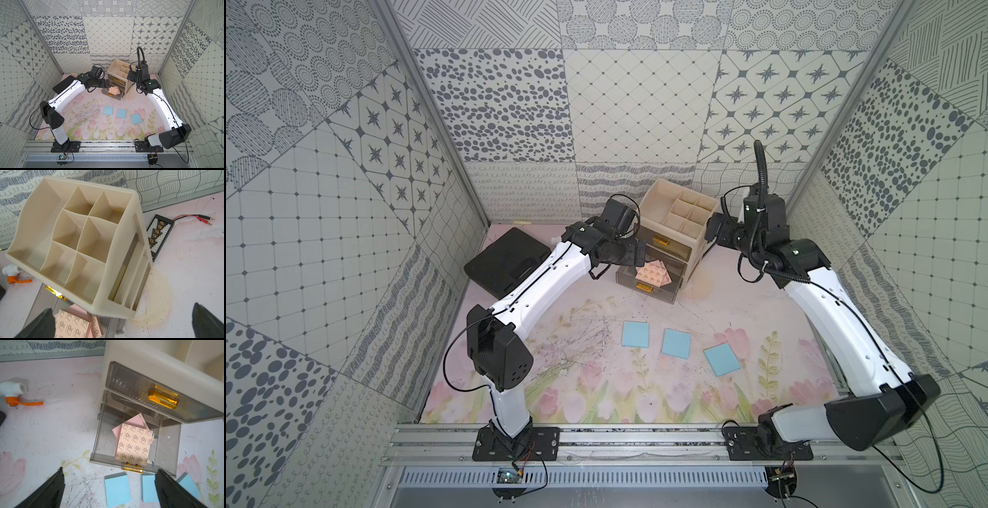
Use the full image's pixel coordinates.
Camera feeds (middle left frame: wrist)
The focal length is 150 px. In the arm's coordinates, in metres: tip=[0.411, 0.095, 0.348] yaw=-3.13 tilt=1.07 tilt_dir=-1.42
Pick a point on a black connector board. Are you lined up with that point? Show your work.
Black connector board: at (159, 233)
Going straight down, the gripper lands at: (155, 332)
Gap right in the image ≈ 0.044 m
Gap up in the image ≈ 0.250 m
Image right, in the arm's axes = (cos(yaw), sin(yaw)) = (cos(-3.13), sin(-3.13)) = (-1.000, -0.012)
Image up, in the arm's axes = (-sin(yaw), cos(yaw)) = (0.012, -1.000)
Move = gap right · image right + gap up · image up = 0.044 · (-1.000, -0.012) + 0.250 · (0.012, -1.000) = (-0.041, -0.251) m
Goal = tip + move = (0.411, 0.095) + (-0.041, -0.251) = (0.370, -0.156) m
Distance to move = √((-0.041)² + (-0.251)²) = 0.254 m
Lined up (within 0.02 m)? 0.254 ≥ 0.02, so no
